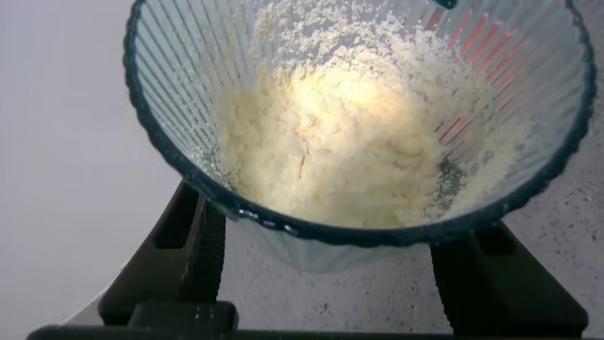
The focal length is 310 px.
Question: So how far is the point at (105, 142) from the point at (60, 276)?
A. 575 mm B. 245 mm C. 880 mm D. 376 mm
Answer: D

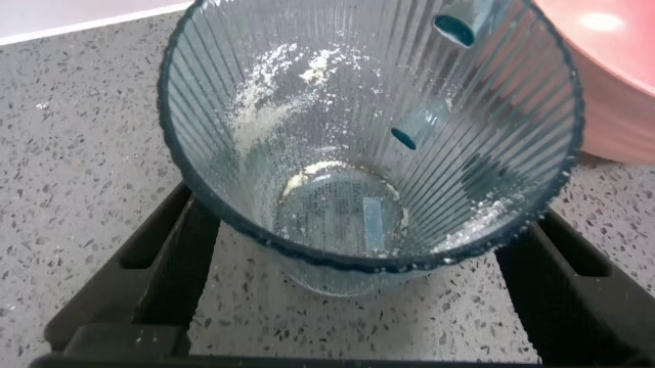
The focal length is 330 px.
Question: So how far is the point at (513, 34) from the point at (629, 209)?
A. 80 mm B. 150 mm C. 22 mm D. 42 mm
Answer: B

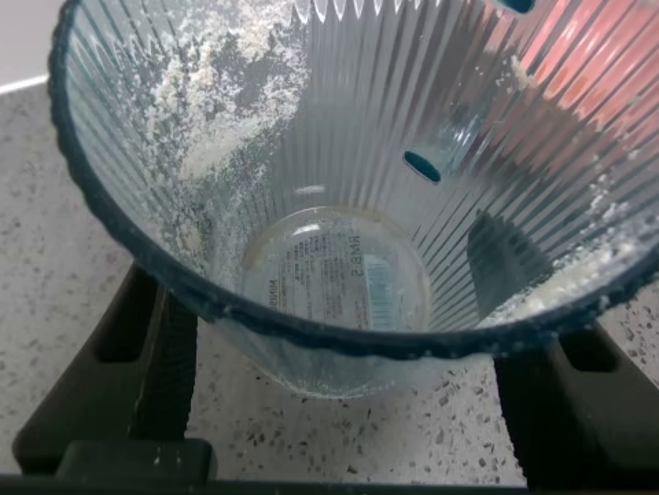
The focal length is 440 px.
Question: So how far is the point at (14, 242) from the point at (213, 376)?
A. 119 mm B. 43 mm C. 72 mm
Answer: A

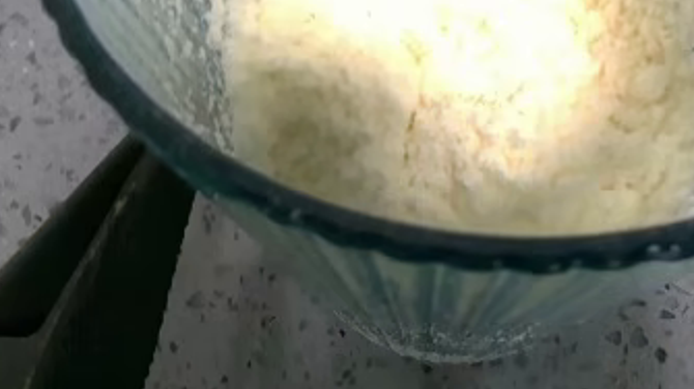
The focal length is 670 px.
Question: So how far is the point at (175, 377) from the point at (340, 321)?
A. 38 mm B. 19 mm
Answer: A

